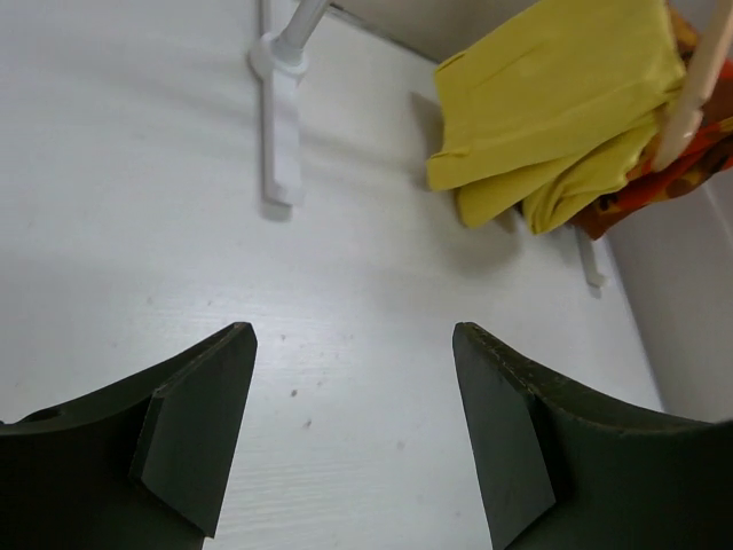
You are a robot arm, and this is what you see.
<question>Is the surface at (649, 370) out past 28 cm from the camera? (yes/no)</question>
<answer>yes</answer>
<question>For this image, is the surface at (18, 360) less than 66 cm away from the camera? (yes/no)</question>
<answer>yes</answer>
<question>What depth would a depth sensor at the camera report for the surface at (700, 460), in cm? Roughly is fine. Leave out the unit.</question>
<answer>4</answer>
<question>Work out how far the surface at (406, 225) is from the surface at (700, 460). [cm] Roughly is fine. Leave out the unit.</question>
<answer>47</answer>
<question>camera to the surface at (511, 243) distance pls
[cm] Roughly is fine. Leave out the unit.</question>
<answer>60</answer>
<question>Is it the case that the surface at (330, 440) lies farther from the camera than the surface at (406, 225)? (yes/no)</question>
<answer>no</answer>
